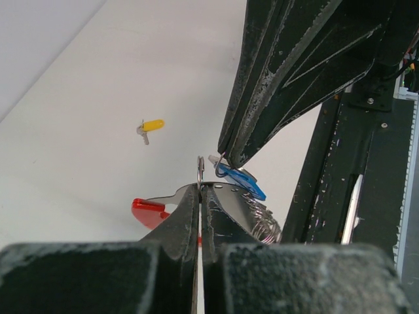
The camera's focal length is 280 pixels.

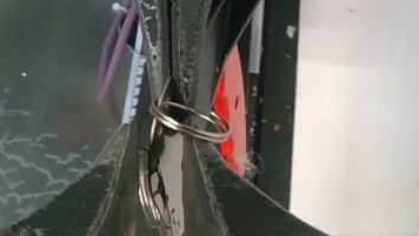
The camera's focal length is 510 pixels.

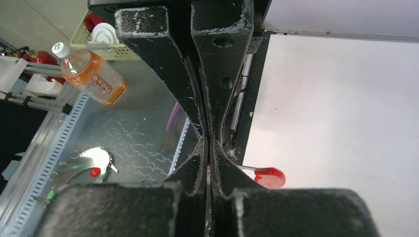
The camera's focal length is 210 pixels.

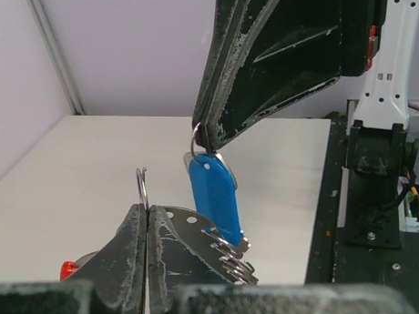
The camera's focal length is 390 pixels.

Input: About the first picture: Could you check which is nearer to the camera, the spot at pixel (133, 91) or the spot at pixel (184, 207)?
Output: spot at pixel (184, 207)
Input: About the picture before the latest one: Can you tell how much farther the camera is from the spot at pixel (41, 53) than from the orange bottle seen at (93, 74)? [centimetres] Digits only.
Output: 93.2
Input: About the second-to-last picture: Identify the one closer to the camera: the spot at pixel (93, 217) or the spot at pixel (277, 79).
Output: spot at pixel (93, 217)
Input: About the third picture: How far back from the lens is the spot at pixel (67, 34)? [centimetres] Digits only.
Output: 134.1
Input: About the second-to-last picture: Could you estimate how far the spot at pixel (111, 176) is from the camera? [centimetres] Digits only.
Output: 53.4
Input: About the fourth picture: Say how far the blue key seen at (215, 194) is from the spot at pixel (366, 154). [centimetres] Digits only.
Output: 46.0
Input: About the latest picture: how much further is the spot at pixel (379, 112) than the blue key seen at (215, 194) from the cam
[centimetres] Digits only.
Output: 39.1
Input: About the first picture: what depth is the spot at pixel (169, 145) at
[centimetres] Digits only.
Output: 55.6
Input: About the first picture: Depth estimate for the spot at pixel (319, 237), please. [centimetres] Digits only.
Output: 42.4
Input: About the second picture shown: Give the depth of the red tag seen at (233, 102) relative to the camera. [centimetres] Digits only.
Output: 22.4
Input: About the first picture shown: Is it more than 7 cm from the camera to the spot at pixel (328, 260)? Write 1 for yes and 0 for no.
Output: 0
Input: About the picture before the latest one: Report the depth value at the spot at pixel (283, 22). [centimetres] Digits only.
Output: 63.5
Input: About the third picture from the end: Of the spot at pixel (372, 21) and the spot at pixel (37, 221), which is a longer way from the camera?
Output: spot at pixel (372, 21)
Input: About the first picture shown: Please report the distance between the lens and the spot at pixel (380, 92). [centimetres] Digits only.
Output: 52.2
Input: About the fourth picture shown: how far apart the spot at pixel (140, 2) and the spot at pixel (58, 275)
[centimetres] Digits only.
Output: 62.7
